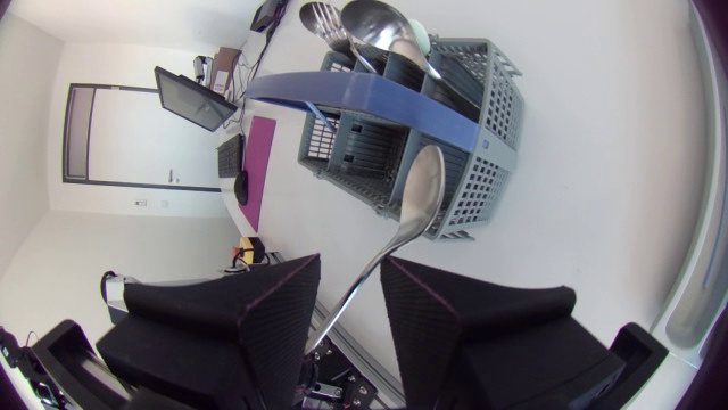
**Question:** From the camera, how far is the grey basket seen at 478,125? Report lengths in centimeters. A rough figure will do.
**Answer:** 15 centimeters

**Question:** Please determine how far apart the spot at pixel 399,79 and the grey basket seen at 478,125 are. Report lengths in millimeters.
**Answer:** 124 millimeters

